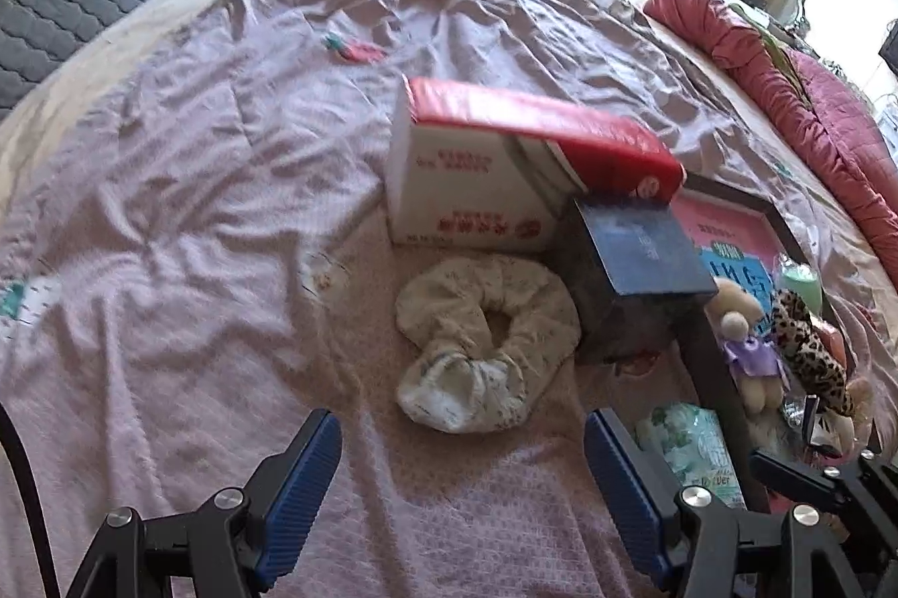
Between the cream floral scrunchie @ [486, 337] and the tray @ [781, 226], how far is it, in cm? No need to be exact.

Roughly 38 cm

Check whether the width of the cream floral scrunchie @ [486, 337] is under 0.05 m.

No

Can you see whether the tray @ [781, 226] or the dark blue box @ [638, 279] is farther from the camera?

The tray

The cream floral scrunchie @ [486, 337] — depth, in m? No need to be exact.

Roughly 0.20 m

